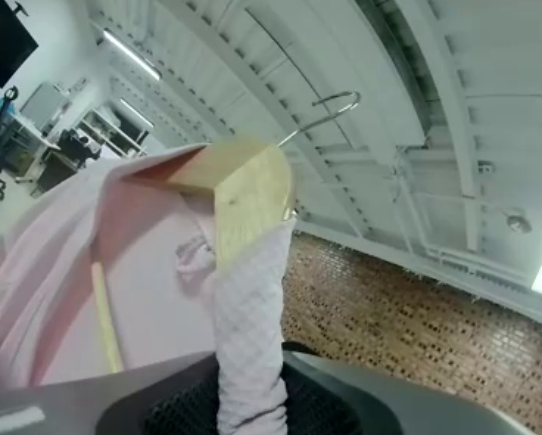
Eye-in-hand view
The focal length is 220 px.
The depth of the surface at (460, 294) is 2016 mm.
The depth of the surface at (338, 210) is 3775 mm.
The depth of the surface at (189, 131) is 4932 mm.
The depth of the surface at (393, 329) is 2279 mm.
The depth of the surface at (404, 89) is 1127 mm.
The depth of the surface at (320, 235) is 4166 mm.
